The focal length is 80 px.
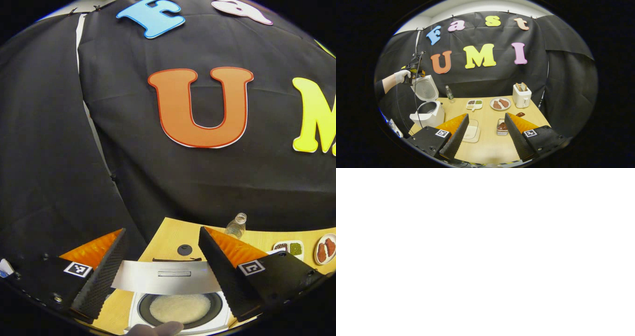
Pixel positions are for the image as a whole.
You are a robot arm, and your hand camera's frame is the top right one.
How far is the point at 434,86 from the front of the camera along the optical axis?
0.47m

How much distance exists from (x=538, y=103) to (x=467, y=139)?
1204 millimetres

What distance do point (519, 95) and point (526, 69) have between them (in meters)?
0.49

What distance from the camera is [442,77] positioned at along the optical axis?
838 millimetres

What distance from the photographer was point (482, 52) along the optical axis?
780 millimetres

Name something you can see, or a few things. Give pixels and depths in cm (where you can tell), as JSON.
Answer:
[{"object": "white toaster", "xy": [521, 98], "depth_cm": 53.9}, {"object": "divided dish", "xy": [474, 104], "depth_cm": 71.8}, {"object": "brown wooden spoon", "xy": [520, 114], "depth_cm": 49.8}, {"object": "water bottle", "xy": [449, 94]}, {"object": "white rice cooker", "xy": [428, 115]}, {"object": "wire chopstick holder", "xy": [502, 132]}]

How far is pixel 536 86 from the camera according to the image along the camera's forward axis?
0.90 meters

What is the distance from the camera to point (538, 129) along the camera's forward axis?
5.9 centimetres

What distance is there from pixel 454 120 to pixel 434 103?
54.8 cm

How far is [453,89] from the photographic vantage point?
0.91 m

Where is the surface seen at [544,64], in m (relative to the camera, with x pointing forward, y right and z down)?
(0.776, 0.815, -0.340)

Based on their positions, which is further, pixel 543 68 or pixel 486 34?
pixel 543 68

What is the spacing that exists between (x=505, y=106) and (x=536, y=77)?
64.6 cm

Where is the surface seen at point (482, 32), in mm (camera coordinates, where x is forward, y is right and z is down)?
(691, -44, -715)

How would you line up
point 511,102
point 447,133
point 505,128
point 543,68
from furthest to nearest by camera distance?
point 543,68, point 511,102, point 505,128, point 447,133

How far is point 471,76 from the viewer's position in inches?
34.01

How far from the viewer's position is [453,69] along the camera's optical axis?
2.695 ft

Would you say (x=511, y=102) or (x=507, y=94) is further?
(x=507, y=94)
